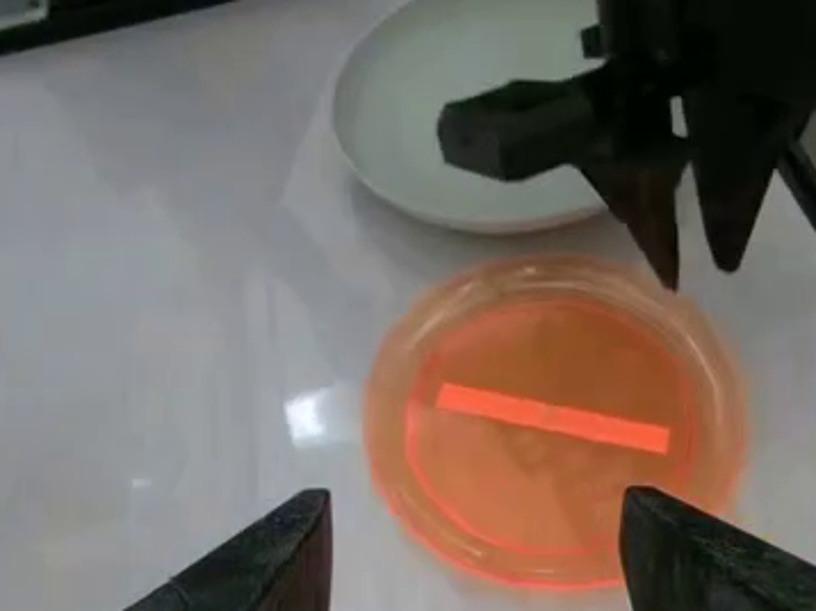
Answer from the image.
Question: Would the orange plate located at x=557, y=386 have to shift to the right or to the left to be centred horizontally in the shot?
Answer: left

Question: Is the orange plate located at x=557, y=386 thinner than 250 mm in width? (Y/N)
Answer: Y

